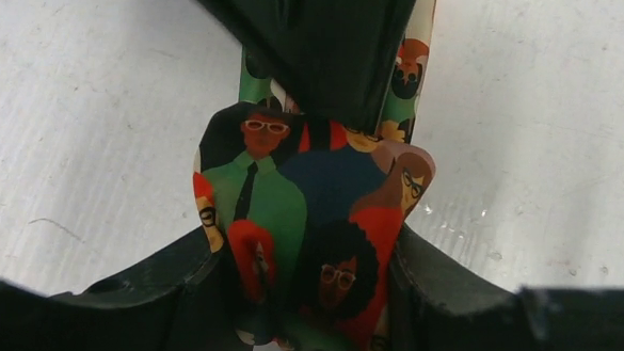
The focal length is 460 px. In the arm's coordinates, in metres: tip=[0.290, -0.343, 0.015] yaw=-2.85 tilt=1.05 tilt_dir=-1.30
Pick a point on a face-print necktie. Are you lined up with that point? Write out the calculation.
Face-print necktie: pixel (244, 201)
Going straight down, the gripper lands at: (315, 201)
Offset right in the picture ~ -0.014 m
Offset up in the picture ~ -0.003 m
Picture right, in the arm's axes = (cos(yaw), sin(yaw)) = (cos(-2.85), sin(-2.85)) = (-0.958, -0.287)
Picture up, in the arm's axes = (-sin(yaw), cos(yaw)) = (0.287, -0.958)
Move = offset right * picture right + offset up * picture up = -0.014 * (-0.958, -0.287) + (-0.003) * (0.287, -0.958) = (0.013, 0.007) m
New position = tip + move = (0.290, -0.343) + (0.013, 0.007) = (0.303, -0.336) m
Length of the move = sqrt(0.013**2 + 0.007**2) = 0.015 m
Lined up (within 0.02 m)? 0.015 < 0.02, so yes
